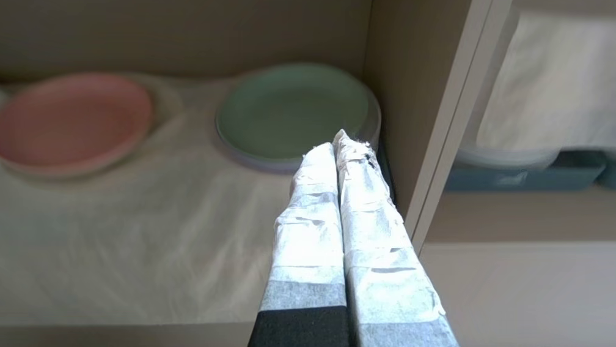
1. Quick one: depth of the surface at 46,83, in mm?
538mm
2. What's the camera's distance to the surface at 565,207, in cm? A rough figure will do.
52cm
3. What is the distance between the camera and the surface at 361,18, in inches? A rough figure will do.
24in
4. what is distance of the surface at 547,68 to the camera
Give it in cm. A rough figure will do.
42cm
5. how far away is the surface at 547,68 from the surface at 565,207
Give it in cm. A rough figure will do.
21cm
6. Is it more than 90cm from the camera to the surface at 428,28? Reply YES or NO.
NO
